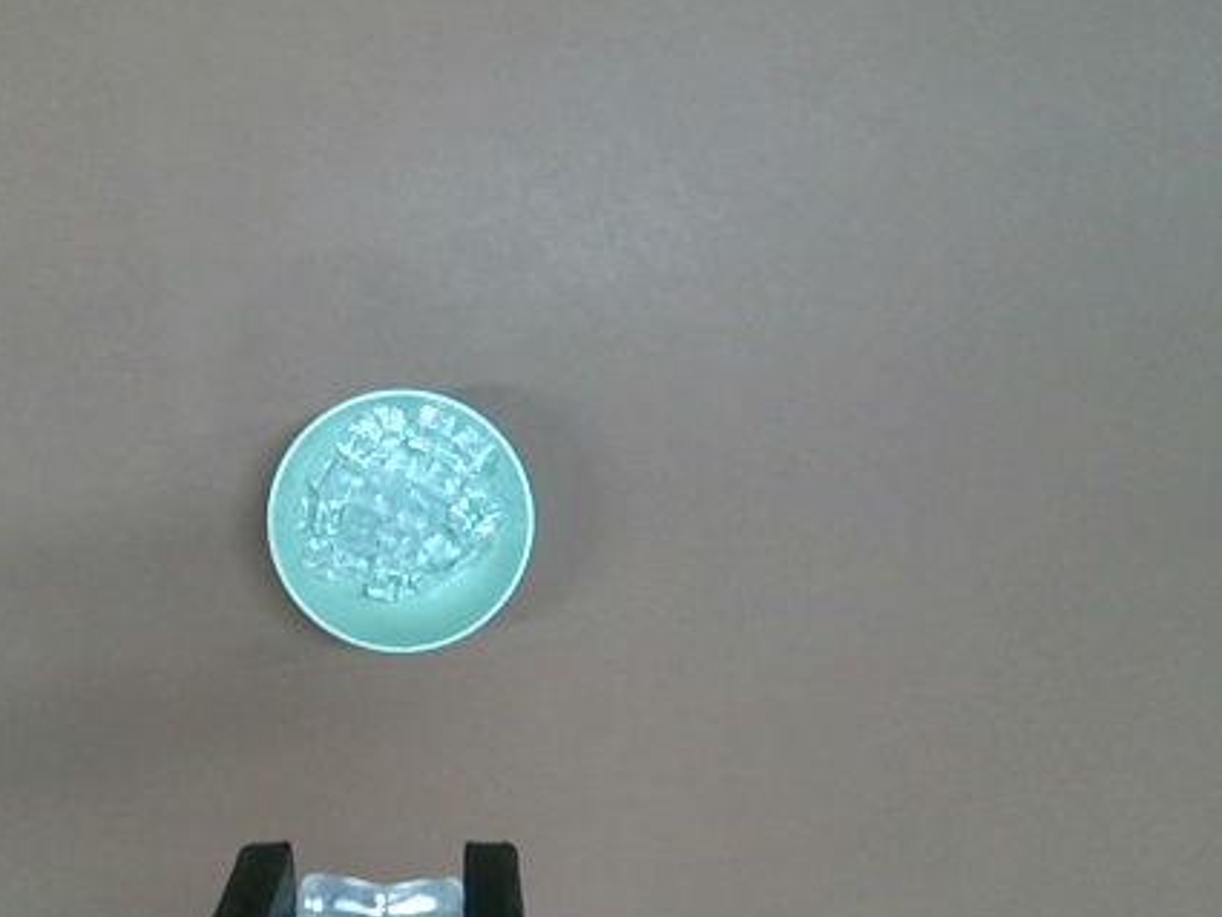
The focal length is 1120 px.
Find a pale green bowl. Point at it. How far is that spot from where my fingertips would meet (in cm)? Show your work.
Where the fingertips would meet: at (376, 904), depth ≈ 16.4 cm
Pale green bowl: at (294, 559), depth ≈ 57.7 cm
Ahead = object depth - fingertip depth = 57.7 - 16.4 = 41.3 cm
Right of the fingertips ≈ -6.9 cm
Down from the fingertips ≈ -2.9 cm
Distance = sqrt(ahead^2 + right^2 + down^2) = sqrt(41.3^2 + (-6.9)^2 + (-2.9)^2) = 42.0 cm
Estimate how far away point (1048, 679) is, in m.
0.642
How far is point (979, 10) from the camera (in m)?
0.591
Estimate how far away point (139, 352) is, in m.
0.599
